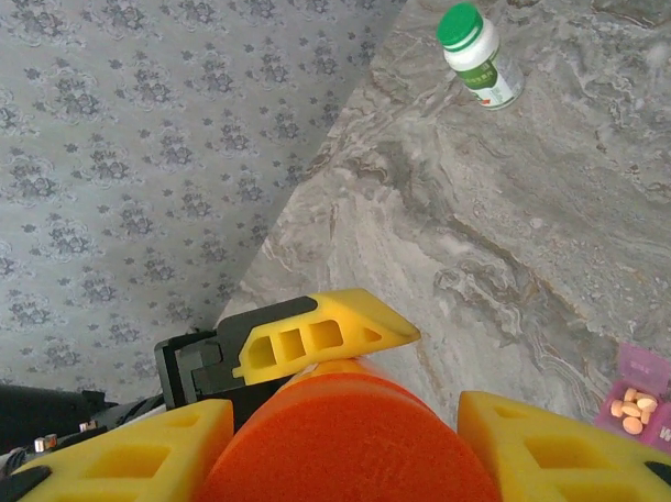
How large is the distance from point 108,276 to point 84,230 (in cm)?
7.8

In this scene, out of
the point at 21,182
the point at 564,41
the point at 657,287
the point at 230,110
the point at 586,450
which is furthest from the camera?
the point at 230,110

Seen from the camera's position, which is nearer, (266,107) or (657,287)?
(657,287)

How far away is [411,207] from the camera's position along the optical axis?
1.606 ft

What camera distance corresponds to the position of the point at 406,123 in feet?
1.775

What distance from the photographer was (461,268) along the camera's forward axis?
1.381ft

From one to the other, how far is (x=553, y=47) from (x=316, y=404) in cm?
48.6

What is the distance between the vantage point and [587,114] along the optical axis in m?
0.386

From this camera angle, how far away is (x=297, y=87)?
0.661 metres

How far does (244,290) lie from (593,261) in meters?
0.470

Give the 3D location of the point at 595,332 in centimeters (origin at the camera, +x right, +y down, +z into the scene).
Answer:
(20.0, 6.3, 32.5)

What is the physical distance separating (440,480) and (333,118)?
70.0cm

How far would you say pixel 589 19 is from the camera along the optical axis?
16.39 inches

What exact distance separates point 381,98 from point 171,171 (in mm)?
311

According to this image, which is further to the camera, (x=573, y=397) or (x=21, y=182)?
(x=21, y=182)

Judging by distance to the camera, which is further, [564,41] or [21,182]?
[21,182]

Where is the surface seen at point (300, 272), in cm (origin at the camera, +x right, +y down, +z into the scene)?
(-4.6, 3.0, 58.1)

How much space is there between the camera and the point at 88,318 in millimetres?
626

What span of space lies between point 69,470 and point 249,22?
0.626 meters

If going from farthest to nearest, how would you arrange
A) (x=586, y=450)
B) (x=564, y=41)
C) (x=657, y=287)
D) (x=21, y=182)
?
(x=21, y=182)
(x=564, y=41)
(x=657, y=287)
(x=586, y=450)

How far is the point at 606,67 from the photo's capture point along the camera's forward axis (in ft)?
1.274

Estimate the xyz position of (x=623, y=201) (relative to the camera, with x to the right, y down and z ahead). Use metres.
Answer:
(0.233, -0.040, 0.342)

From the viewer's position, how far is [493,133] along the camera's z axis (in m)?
0.448
